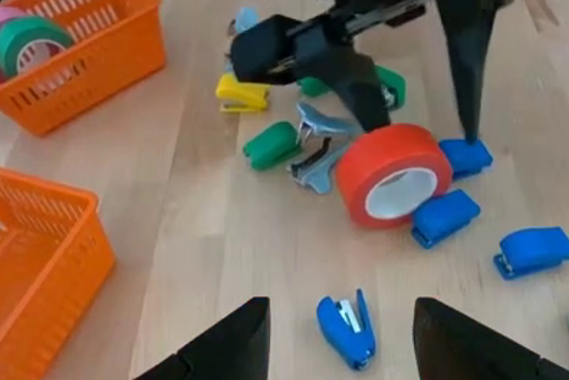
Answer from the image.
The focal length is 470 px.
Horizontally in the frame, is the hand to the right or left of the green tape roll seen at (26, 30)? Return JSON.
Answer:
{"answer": "right"}
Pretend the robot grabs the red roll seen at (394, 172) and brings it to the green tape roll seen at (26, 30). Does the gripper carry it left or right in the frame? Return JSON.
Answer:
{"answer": "left"}
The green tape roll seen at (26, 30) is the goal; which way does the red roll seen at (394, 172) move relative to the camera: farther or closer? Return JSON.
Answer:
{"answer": "farther"}
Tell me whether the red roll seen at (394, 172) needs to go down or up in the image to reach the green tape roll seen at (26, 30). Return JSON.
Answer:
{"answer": "up"}
